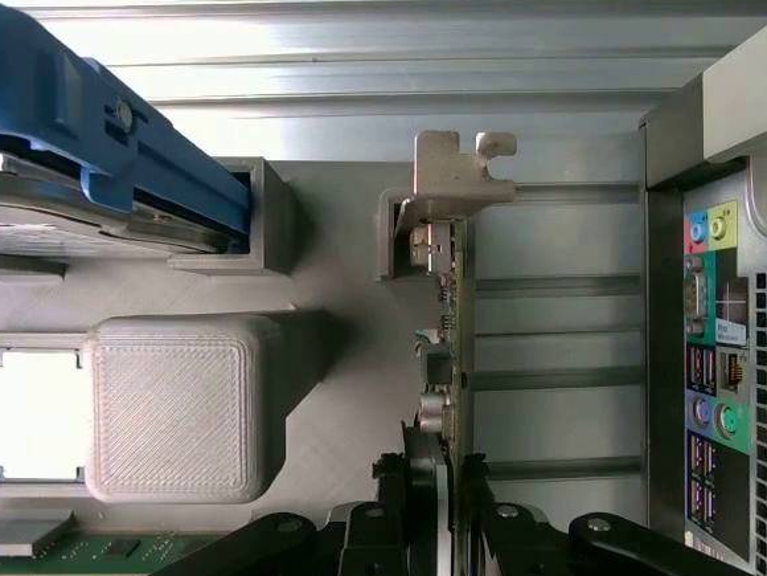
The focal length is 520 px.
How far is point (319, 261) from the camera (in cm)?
21.8
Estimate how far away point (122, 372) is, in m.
0.08
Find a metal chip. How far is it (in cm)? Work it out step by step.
Location: (23, 415)
Opposite edges: (37, 351), (37, 479)
Apparent span = 479 − 351 = 128 px
Actual span ≈ 5.1 cm
Depth = focal length × actual span / apparent span = 520 × 5.1 / 128 = 20.7 cm
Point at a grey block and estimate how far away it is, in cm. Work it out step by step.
Location: (176, 409)
Opposite edges: (211, 314), (217, 503)
Apparent span = √((217 − 211)² + (503 − 314)²) = 189 px
Actual span ≈ 2.9 cm
Depth = focal length × actual span / apparent span = 520 × 2.9 / 189 = 8.0 cm
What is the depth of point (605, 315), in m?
0.23
